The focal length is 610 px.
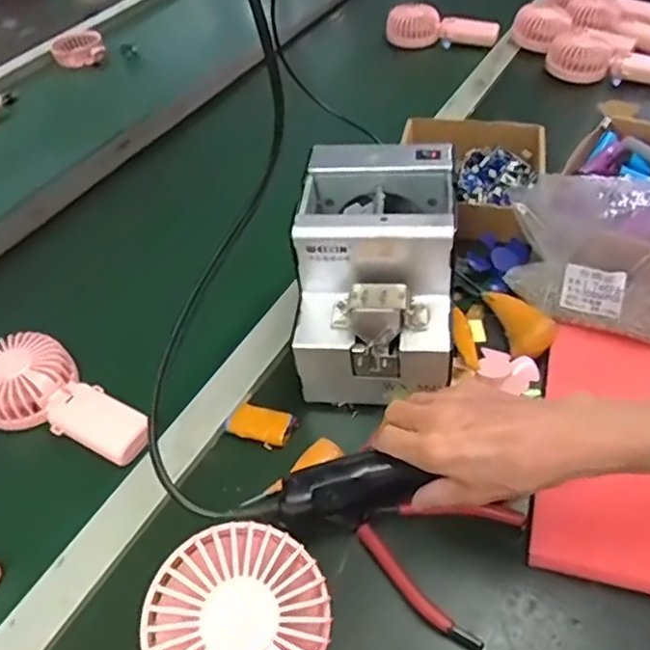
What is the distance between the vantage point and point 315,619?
280 millimetres

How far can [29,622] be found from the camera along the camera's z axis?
16.70 inches

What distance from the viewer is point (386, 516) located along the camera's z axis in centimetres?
45.0

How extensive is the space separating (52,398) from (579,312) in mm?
465

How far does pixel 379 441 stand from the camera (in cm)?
43.6

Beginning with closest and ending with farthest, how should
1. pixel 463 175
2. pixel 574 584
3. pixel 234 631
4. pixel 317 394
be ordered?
1. pixel 234 631
2. pixel 574 584
3. pixel 317 394
4. pixel 463 175

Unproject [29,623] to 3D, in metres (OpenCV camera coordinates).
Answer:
(-0.204, 0.207, 0.424)

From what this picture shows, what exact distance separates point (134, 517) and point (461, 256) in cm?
38.5

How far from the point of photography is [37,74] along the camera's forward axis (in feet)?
3.375

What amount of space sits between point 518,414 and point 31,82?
0.985 m

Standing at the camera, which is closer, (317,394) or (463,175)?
(317,394)

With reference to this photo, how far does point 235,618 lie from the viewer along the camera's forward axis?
27.1 cm

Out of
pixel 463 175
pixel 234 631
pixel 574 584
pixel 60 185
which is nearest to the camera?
pixel 234 631

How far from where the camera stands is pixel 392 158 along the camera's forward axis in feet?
1.685

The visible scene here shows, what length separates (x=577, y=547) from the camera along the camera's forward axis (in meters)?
0.401

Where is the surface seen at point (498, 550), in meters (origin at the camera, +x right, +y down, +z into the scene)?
(0.124, 0.161, 0.427)

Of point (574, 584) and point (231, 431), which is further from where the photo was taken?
point (231, 431)

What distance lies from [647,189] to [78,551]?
51.3cm

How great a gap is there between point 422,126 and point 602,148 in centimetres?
19.9

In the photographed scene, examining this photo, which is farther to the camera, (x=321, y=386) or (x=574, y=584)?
(x=321, y=386)

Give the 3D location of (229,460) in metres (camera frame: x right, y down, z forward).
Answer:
(-0.079, 0.112, 0.500)

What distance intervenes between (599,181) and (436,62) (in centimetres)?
61.1

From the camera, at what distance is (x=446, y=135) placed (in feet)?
2.351
